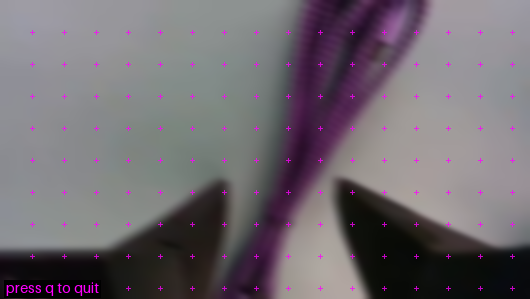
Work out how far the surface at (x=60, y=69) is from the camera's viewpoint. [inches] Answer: Around 3.8 inches
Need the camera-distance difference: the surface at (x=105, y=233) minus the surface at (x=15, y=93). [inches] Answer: Around 1.0 inches
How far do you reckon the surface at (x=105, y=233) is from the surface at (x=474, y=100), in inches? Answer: Around 6.8 inches
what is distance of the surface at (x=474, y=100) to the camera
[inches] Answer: Around 4.4 inches
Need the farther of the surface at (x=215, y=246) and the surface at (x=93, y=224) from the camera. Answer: The surface at (x=93, y=224)
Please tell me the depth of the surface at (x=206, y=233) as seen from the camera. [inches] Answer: Around 3.1 inches
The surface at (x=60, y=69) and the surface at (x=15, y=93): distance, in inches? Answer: Around 0.8 inches
